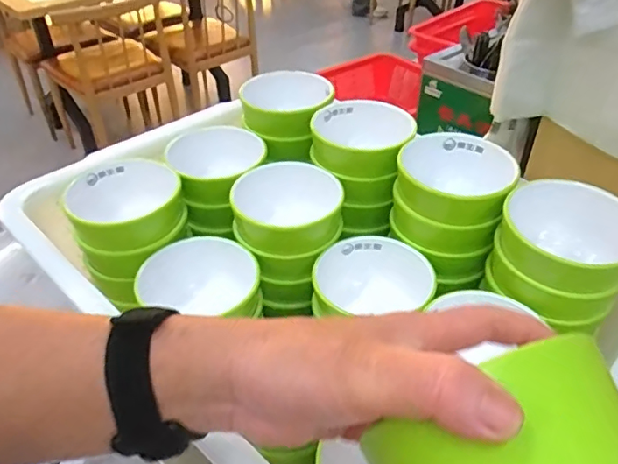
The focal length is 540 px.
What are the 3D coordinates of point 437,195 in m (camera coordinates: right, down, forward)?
(0.116, -0.033, 0.486)

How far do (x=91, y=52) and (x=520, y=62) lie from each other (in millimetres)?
2077

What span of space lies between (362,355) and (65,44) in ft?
8.542

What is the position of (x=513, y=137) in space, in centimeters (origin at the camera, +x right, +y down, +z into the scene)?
(23.0, -10.6, 60.3)

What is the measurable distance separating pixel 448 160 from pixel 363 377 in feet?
1.286

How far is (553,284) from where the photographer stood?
44.3 centimetres

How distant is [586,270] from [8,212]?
0.531 meters

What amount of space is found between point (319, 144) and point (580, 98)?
26.0cm

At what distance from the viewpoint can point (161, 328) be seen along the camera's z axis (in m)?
0.237

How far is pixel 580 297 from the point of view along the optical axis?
0.436 m

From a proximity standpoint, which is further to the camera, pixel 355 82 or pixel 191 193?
pixel 355 82

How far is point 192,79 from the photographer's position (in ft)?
8.291

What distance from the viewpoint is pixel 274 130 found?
2.026ft

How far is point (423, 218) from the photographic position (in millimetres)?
500

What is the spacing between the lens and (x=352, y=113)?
1.989ft

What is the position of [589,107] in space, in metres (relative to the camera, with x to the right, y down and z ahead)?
(0.272, -0.121, 0.519)

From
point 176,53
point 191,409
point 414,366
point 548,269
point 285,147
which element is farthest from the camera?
point 176,53

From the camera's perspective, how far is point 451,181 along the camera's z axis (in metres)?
0.549

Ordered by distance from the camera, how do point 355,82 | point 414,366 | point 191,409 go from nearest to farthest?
point 414,366, point 191,409, point 355,82

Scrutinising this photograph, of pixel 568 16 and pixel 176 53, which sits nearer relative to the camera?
pixel 568 16

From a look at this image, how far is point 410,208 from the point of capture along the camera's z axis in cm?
50.3

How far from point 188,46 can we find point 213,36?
0.124 m

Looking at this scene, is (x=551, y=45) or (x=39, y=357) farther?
(x=551, y=45)
